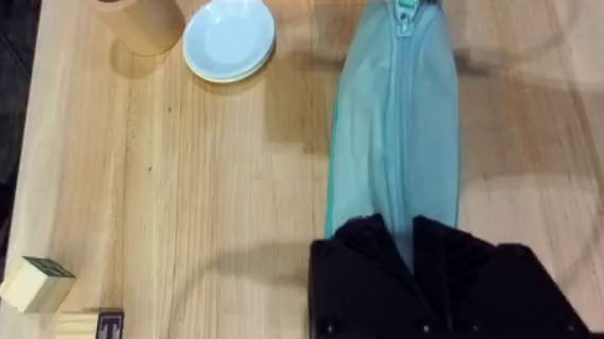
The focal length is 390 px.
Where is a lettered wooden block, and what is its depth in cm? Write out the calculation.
Location: (34, 289)
Edges: (19, 310), (52, 260)
Size in the image = √((52 - 19)² + (310 - 260)²) = 60 px
Actual size ≈ 4.2 cm
Depth = focal length × actual size / size in the image = 390 × 4.2 / 60 = 27.3 cm
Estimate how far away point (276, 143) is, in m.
0.304
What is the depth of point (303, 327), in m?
0.265
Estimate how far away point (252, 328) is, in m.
0.270
